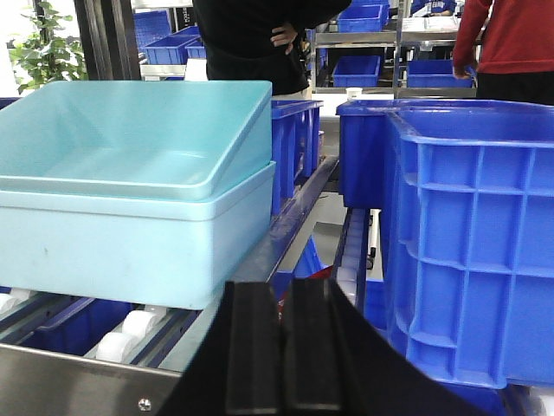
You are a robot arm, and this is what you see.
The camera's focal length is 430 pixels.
how much behind the point at (57, 375) is the point at (63, 114)
Report lengths in cm. Leave out the unit.
29.7

Tell me if the dark blue crate at (467, 235) is beyond 10 cm from the camera.
yes

Tell me the distance from the camera to the point at (120, 99). Report lengths in cm. Leave out the unit.
58.7

Looking at this photo, is the point at (107, 21) farther from the camera than the point at (418, 394)?
yes

How far does the camera sit from the point at (32, 159)? Report lengths in cm. Leave out the unit.
56.8

Is it more than 200 cm from the camera to the point at (84, 16)?
no

